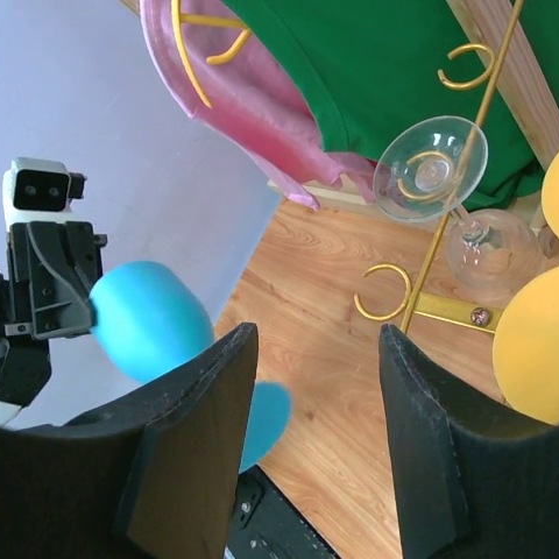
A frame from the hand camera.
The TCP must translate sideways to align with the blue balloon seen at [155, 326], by 12.5 cm left.
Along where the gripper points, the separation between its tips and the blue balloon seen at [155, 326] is 10.3 cm.
